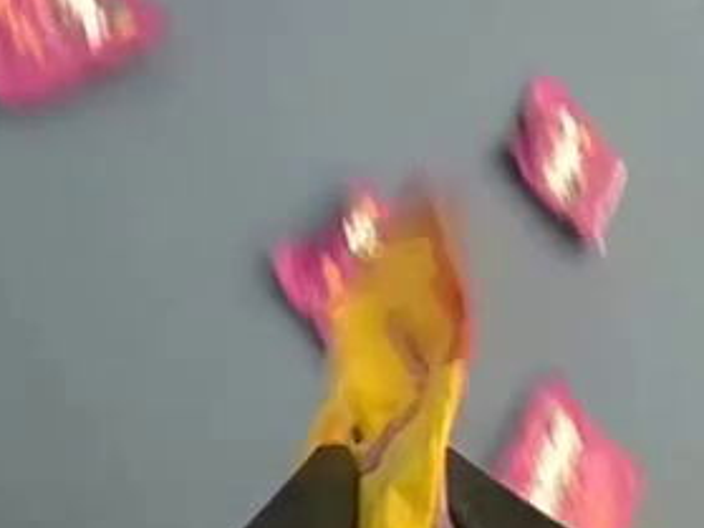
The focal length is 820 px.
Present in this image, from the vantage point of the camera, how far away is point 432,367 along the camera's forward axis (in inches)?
3.57

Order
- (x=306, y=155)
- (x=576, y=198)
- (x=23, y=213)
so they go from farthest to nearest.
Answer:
(x=576, y=198), (x=306, y=155), (x=23, y=213)

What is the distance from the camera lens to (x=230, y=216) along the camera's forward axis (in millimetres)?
311

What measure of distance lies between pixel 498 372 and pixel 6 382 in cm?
20.8

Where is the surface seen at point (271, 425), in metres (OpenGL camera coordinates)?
(-0.029, -0.058, -0.289)

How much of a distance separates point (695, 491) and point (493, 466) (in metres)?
0.136

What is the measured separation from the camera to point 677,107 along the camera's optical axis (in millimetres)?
524

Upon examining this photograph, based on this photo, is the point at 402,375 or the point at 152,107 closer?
the point at 402,375

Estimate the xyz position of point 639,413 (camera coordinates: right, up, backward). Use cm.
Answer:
(14.2, -7.4, -40.6)

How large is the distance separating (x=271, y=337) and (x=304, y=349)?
1.5cm

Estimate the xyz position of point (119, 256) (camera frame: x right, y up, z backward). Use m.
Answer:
(-0.081, 0.002, -0.280)

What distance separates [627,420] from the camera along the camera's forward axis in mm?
398

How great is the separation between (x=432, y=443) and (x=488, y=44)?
0.383 meters

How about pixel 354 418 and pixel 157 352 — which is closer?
pixel 354 418

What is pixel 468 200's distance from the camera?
1.276 feet

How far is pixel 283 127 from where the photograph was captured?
0.342 metres

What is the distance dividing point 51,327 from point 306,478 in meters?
0.191

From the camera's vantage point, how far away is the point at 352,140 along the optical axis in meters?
0.361

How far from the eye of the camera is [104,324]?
268mm

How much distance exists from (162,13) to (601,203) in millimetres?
245

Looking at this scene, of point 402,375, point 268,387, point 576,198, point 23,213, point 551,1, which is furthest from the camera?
point 551,1

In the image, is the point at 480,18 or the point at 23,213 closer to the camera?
the point at 23,213

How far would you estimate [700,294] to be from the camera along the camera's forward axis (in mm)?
471
